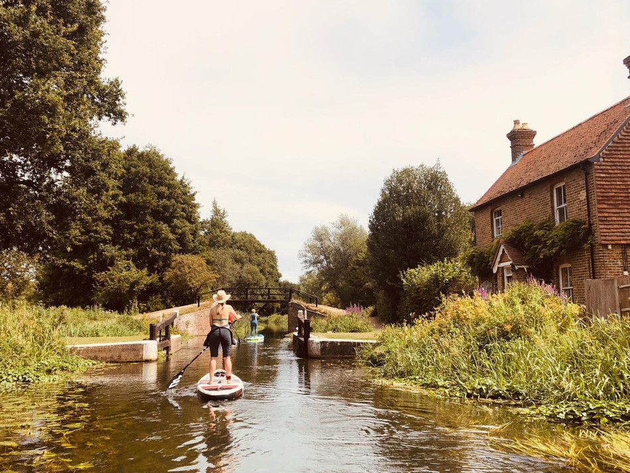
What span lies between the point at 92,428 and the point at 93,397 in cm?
286

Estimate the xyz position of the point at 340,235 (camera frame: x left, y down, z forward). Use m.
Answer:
(-2.49, -0.05, 48.63)

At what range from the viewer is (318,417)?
8.22m

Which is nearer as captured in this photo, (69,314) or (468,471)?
(468,471)

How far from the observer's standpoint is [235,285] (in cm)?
5523

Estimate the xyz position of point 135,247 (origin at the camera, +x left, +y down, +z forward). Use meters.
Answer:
(14.00, 0.84, 38.03)

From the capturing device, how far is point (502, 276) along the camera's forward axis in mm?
22007

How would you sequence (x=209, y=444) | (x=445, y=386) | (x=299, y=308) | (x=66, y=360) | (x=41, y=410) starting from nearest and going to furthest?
1. (x=209, y=444)
2. (x=41, y=410)
3. (x=445, y=386)
4. (x=66, y=360)
5. (x=299, y=308)

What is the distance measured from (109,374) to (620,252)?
16.7 metres

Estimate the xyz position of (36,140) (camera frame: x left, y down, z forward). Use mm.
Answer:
(8037, -2765, 14092)

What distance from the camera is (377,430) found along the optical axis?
7.20 metres

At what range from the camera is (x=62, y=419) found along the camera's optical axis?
307 inches

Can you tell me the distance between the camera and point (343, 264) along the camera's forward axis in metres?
46.9

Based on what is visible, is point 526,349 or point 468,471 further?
point 526,349

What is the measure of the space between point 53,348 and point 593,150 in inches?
744

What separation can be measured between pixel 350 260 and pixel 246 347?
74.6 feet

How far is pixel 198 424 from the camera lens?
766cm

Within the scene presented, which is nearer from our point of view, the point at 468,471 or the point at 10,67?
the point at 468,471

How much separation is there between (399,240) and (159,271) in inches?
774

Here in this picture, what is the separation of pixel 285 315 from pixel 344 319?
41167 mm

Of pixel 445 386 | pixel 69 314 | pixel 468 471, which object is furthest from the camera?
pixel 69 314

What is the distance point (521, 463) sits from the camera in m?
5.54

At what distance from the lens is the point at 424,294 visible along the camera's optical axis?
2433cm
